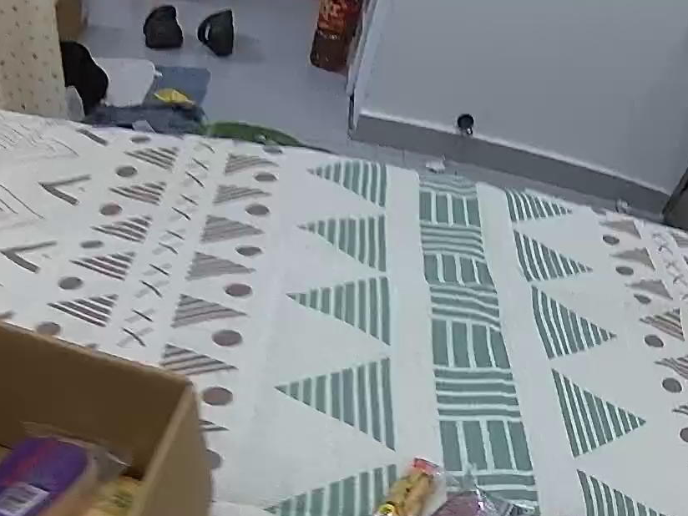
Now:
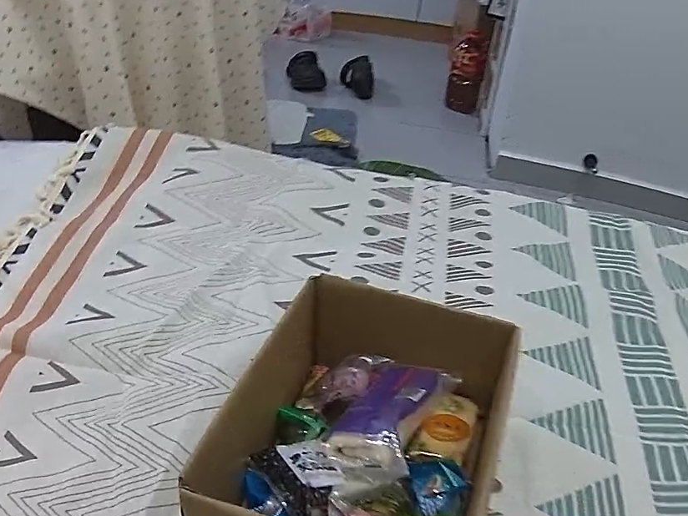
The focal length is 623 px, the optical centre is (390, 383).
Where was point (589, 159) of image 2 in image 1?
[464, 119]
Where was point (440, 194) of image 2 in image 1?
[214, 154]
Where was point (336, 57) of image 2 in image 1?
[197, 12]
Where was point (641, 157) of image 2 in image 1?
[525, 119]
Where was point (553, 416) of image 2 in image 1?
[306, 497]
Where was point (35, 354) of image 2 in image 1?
out of view
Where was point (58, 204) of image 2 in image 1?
out of view
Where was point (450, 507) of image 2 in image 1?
out of view
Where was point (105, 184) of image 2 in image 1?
out of view
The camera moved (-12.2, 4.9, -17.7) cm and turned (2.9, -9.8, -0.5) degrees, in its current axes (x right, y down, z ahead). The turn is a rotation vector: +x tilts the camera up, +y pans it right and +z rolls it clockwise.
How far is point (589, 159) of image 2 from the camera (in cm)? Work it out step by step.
Match in image 1: (464, 119)
Lens distortion: too large to triangulate
Depth ≈ 161.5 cm
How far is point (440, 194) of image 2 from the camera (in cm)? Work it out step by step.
Match in image 1: (214, 154)
Lens distortion: too large to triangulate
Depth ≈ 71.1 cm
